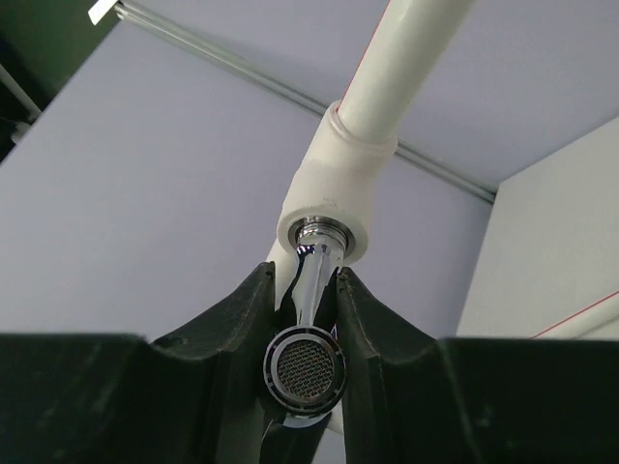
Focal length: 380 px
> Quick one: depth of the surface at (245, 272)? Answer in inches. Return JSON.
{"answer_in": 29.8}
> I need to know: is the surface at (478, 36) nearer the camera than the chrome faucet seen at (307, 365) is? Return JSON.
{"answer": false}
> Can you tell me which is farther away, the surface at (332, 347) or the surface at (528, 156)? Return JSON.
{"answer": "surface at (528, 156)"}
